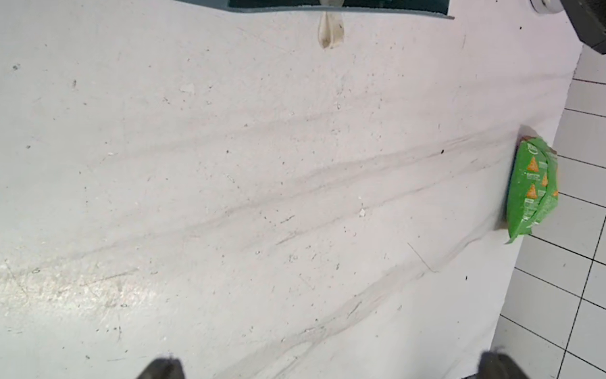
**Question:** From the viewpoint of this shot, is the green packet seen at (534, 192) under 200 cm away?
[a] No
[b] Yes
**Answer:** [b]

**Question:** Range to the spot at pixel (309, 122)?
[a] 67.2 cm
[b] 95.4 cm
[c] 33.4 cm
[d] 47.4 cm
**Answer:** [c]

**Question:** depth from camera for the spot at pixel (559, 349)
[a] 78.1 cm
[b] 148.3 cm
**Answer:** [a]

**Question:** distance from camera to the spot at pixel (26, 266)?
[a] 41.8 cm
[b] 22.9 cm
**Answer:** [b]

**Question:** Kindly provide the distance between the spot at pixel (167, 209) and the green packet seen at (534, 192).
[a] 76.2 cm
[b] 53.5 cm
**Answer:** [b]

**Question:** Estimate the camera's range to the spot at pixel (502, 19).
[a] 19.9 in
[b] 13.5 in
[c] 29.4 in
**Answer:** [a]

